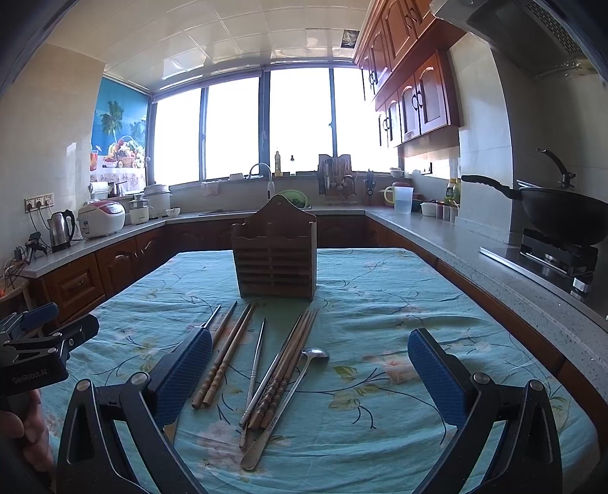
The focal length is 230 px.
Find the distance between the spot at pixel (241,190) and the tabletop at pixel (399,300). Use a full sentence.
The direct distance between the spot at pixel (241,190) and the tabletop at pixel (399,300) works out to 1853 mm.
Could you work out the distance between the spot at pixel (473,287) and the wooden holder at pixel (274,252)? Use a full sentence.
From the spot at pixel (473,287) to the wooden holder at pixel (274,252) it is 400 mm.
Tell me the distance between the camera and the spoon. Tell me briefly.
The camera is separated from the spoon by 199 mm.
